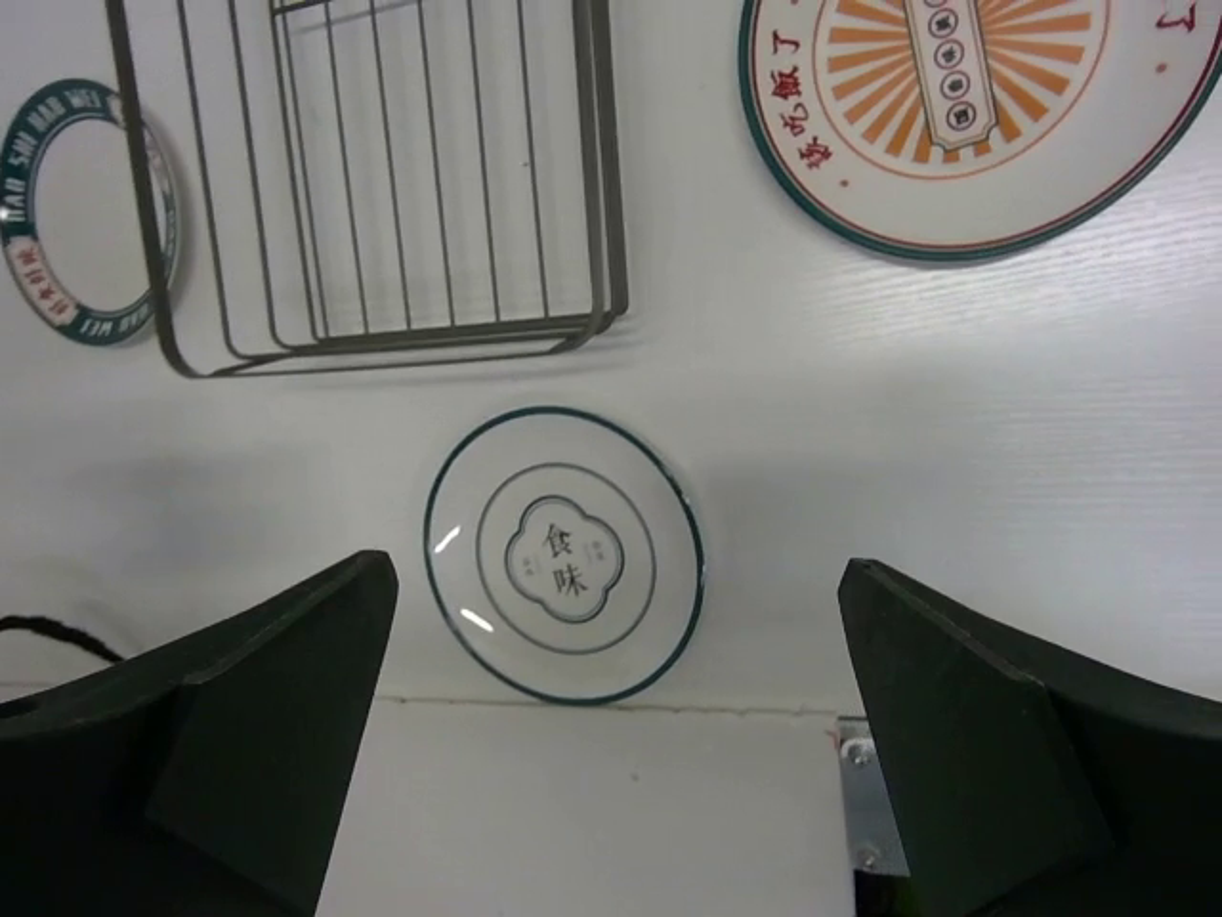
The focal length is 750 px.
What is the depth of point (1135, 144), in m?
0.325
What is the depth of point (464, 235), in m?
0.442
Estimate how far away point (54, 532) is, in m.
0.614
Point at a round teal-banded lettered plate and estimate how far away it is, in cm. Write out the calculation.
Location: (69, 234)
Edges: (46, 86), (87, 342)
Span in the image = sqrt((87 - 46)^2 + (342 - 86)^2) = 259 px
Actual span: about 17.8 cm
Depth = focal length * actual span / span in the image = 750 * 17.8 / 259 = 51.5 cm
